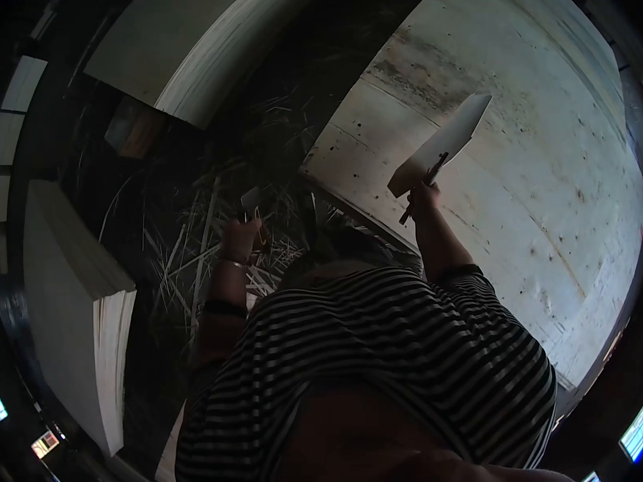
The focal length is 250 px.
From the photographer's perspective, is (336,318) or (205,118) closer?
(336,318)

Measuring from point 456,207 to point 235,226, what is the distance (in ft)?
1.883

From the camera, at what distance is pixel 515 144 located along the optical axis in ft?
1.749

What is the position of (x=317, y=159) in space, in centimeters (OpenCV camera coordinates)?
(-1.0, -22.1, 64.9)

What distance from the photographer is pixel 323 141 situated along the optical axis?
24.83 inches

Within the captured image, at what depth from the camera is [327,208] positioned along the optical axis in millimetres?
1294

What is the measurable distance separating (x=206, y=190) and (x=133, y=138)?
0.673 m

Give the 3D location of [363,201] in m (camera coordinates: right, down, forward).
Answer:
(0.112, -0.107, 0.654)

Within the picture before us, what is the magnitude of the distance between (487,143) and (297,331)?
70.7 cm

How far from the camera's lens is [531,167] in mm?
535

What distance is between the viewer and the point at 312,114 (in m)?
1.217

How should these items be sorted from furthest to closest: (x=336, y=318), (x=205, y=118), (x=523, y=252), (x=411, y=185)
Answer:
(x=205, y=118)
(x=523, y=252)
(x=411, y=185)
(x=336, y=318)

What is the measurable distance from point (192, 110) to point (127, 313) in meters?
1.031

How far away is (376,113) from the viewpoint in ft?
1.965

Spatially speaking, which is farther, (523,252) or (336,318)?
(523,252)

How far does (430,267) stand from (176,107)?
3.691ft

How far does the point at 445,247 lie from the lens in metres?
0.408

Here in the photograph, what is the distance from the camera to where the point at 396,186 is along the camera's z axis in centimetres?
54.8

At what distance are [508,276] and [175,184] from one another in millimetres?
1735

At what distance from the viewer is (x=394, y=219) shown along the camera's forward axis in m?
0.642

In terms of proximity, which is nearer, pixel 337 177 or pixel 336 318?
pixel 336 318

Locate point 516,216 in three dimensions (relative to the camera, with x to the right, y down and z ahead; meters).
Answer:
(0.601, -0.081, 0.585)

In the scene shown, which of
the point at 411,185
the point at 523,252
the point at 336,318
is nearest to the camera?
the point at 336,318
